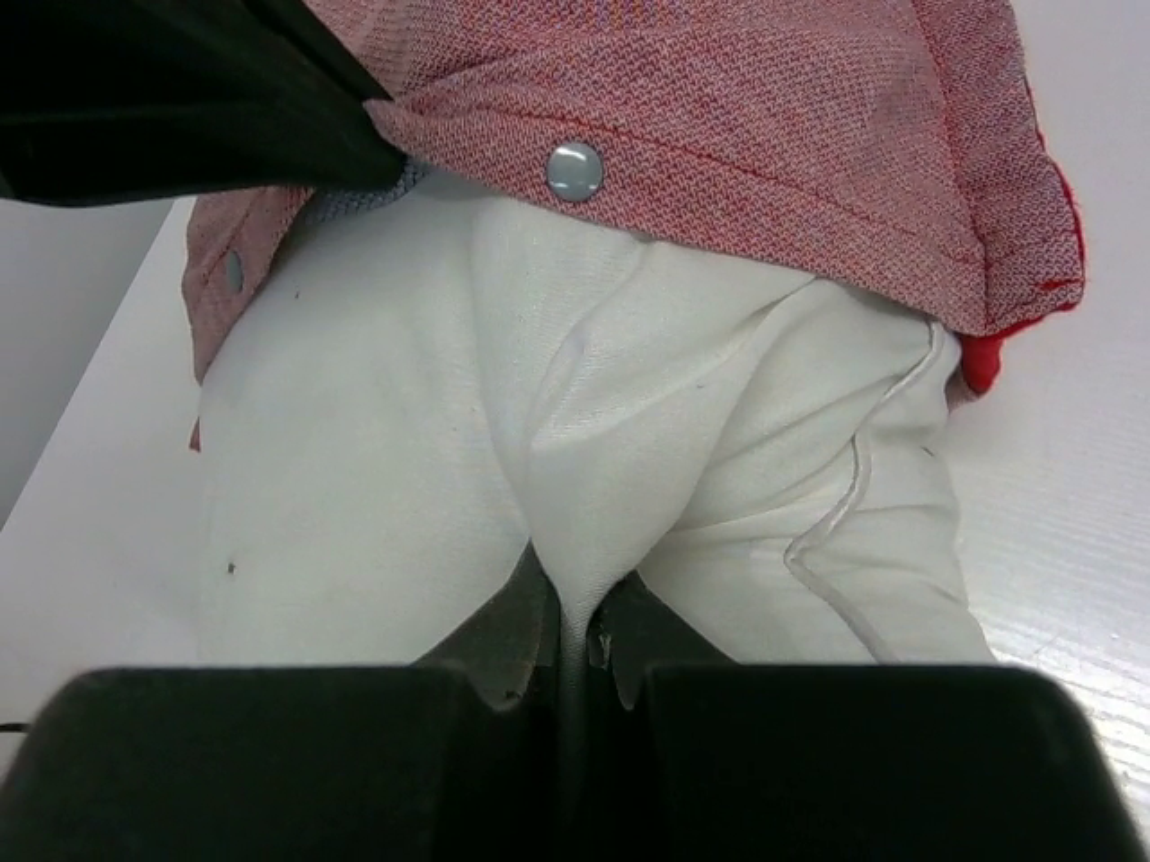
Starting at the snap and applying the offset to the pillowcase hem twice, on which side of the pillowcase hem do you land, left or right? right
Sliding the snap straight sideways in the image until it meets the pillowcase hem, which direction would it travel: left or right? right
